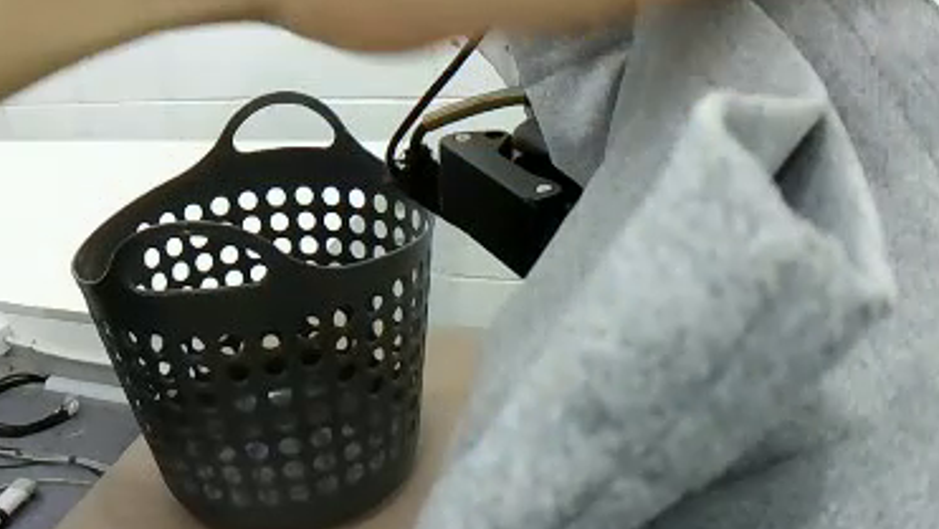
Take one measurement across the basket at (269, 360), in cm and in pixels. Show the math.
Real size: about 28.9 cm
Edges: (159, 185), (404, 479)
Size in pixels = sqrt((404 - 159)^2 + (479 - 185)^2) = 383 px
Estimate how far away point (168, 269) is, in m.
0.690
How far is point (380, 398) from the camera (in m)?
0.580
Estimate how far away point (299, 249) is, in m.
0.728
